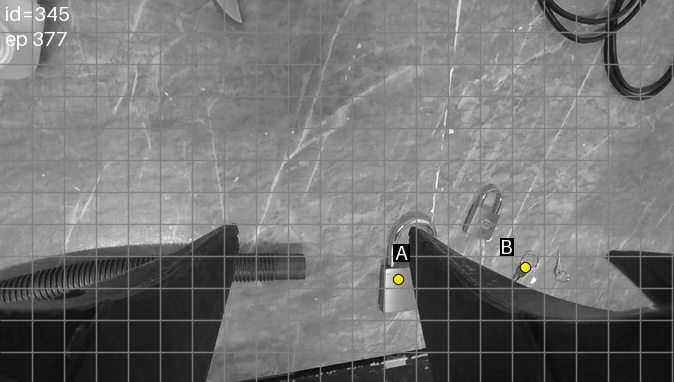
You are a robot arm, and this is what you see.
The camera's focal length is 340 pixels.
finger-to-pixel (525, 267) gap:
38.3 cm.
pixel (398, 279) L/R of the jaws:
Right.
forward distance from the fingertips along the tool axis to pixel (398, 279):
7.5 cm.
